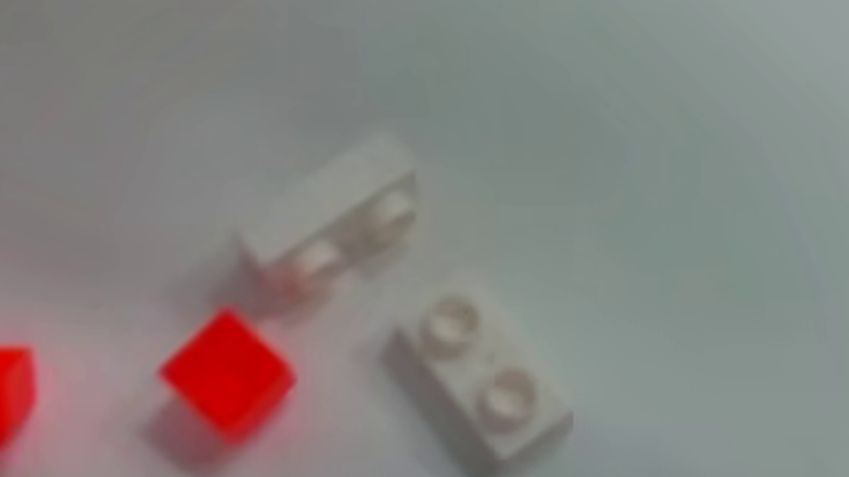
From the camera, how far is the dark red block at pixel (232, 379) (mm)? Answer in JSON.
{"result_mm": 245}
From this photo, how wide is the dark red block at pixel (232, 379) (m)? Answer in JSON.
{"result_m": 0.017}
